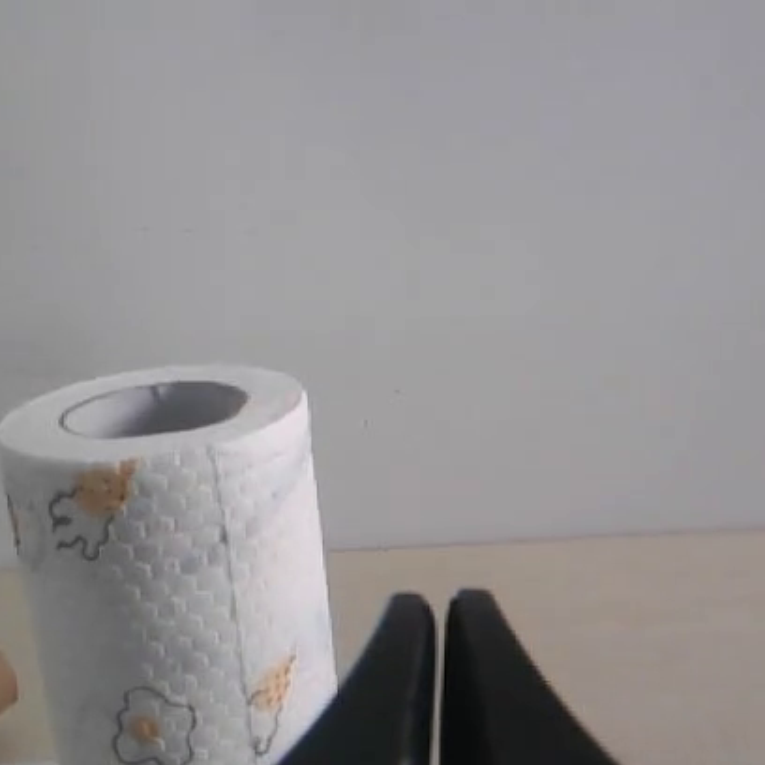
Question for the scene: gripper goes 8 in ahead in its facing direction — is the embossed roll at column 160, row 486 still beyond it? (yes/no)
No
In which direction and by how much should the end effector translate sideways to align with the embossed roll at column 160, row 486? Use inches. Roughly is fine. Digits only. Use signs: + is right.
-3
